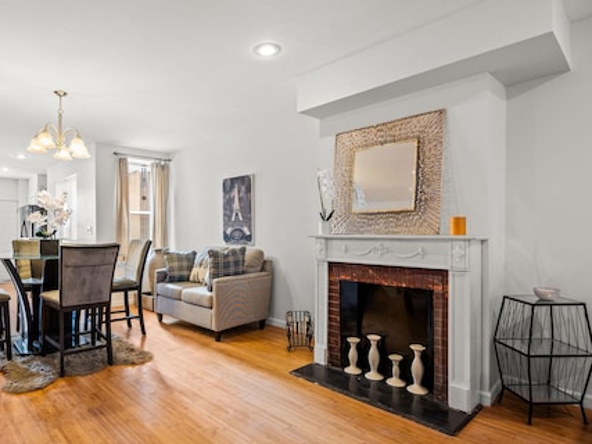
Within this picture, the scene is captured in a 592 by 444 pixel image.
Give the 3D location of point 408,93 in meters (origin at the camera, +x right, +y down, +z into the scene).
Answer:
(0.81, -0.95, 3.11)

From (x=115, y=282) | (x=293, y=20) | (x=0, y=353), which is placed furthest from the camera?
(x=115, y=282)

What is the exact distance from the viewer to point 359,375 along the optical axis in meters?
3.10

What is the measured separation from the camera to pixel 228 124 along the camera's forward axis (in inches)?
195

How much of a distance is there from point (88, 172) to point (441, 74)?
201 inches

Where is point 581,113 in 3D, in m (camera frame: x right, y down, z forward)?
(1.80, -0.69, 2.82)

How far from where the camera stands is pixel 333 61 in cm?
324

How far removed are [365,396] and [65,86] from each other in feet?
12.1

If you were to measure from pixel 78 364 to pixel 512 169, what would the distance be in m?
3.74

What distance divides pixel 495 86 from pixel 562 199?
2.87 feet

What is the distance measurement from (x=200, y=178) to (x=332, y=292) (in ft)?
10.6

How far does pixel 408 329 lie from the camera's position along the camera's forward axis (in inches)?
122

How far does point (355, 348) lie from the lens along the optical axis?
315cm

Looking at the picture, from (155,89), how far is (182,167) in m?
2.49

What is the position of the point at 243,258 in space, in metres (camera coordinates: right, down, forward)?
(-0.62, 0.42, 4.34)

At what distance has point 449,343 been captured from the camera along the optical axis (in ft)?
8.84

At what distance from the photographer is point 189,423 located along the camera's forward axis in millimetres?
2197

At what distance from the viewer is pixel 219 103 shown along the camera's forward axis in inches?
163

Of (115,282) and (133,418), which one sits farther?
(115,282)

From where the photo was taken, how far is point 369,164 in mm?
3243

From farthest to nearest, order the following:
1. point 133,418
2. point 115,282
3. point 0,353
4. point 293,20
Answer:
point 115,282 → point 0,353 → point 293,20 → point 133,418

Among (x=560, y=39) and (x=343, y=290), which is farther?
(x=343, y=290)

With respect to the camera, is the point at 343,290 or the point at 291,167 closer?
the point at 343,290
